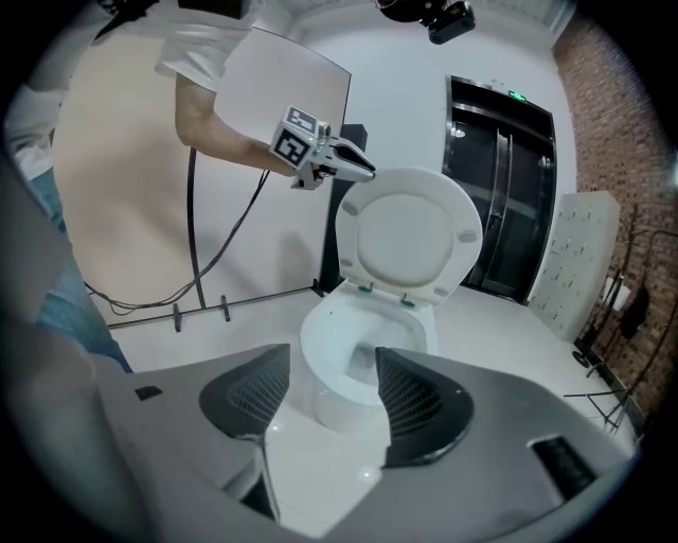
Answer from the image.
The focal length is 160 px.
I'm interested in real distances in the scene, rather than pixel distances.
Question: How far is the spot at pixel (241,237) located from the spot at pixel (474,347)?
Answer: 169.5 cm

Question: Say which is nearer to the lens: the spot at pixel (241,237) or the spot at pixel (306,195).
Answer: The spot at pixel (241,237)

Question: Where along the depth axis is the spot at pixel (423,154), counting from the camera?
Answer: 178.7 cm

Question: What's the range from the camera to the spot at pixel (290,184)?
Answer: 90.2 cm

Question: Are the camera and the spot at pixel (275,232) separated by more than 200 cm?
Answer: No

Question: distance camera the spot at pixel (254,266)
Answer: 95.2 cm

